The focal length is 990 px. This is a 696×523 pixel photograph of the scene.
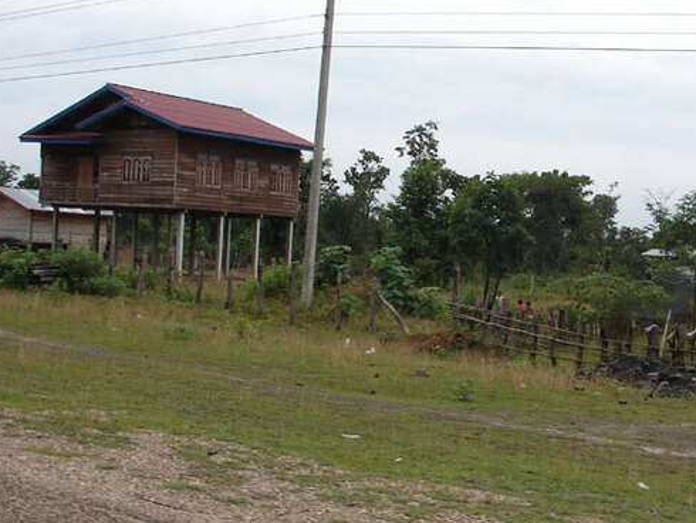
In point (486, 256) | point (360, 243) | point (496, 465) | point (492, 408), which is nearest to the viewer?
point (496, 465)

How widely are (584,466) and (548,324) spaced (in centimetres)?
1339

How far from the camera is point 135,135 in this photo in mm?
39102

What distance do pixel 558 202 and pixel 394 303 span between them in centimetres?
3067

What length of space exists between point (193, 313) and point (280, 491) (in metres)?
22.2

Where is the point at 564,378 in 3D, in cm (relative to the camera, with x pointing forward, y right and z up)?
(2047, 454, -246)

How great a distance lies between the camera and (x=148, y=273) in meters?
36.1

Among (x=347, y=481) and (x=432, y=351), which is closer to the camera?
(x=347, y=481)

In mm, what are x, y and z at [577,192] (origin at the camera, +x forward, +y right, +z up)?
(57400, 13452, 4049)

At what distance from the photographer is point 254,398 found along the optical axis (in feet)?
49.7

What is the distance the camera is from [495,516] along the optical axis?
7.94 meters

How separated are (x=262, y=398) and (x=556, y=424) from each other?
179 inches

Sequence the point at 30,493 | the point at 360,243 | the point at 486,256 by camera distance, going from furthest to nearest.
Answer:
1. the point at 360,243
2. the point at 486,256
3. the point at 30,493

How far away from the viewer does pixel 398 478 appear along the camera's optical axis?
370 inches

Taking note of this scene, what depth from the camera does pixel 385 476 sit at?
940cm

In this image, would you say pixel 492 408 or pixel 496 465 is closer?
pixel 496 465

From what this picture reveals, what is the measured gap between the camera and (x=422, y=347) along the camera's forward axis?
25.1 meters

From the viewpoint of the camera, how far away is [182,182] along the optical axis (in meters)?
37.8

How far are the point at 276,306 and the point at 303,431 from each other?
19.1 m

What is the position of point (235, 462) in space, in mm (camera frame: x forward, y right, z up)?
(9535, -1075, -1921)

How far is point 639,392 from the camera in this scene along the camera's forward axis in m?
19.5

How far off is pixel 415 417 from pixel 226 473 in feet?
20.2

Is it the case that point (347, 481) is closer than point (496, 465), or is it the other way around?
point (347, 481)
